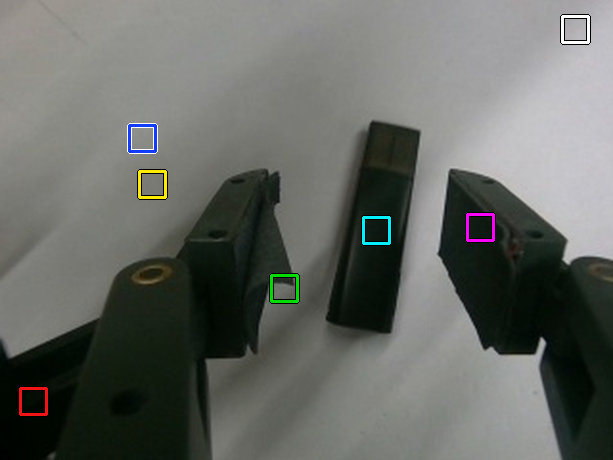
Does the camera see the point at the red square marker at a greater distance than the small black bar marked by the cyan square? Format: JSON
{"value": false}

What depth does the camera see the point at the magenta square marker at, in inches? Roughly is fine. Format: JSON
{"value_in": 3}

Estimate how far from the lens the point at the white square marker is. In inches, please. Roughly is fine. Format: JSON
{"value_in": 5}

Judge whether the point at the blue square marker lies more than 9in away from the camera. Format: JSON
{"value": false}

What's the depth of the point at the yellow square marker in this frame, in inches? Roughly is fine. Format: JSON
{"value_in": 5}

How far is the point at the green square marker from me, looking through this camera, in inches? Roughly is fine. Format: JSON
{"value_in": 5}

